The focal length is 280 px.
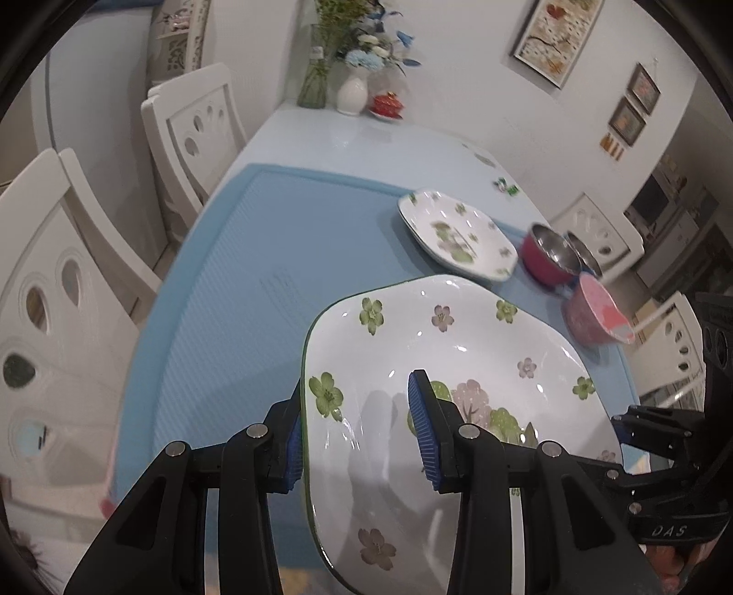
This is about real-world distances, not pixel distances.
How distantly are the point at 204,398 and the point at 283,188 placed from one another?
0.966ft

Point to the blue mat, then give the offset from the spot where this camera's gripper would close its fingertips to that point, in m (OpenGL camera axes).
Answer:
[257,256], offset (-0.112, 0.085, -0.147)

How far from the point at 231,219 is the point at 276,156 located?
0.714 feet

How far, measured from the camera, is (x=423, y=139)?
720 mm

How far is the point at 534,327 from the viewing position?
16.5cm

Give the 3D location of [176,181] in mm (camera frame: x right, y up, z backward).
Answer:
(-290, 192, -333)

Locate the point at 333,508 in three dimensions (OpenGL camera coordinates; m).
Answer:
(-0.010, -0.068, -0.076)

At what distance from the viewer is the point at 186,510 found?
47mm

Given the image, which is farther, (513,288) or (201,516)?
(513,288)

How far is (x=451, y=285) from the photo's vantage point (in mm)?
167

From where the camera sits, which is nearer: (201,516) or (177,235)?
(201,516)

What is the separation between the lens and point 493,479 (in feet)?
0.188

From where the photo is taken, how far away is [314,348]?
11.1 cm

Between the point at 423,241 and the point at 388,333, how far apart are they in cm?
20.7

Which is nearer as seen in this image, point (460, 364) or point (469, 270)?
point (460, 364)

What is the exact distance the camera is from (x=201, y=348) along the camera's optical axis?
207 millimetres

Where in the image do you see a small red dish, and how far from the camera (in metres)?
[387, 104], 0.696 metres

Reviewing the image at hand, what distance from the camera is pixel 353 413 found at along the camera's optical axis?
115 mm

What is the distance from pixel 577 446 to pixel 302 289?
0.264m

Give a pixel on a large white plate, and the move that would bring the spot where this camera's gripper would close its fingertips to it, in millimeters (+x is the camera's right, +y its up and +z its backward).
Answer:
(458, 348), offset (58, 8, -32)
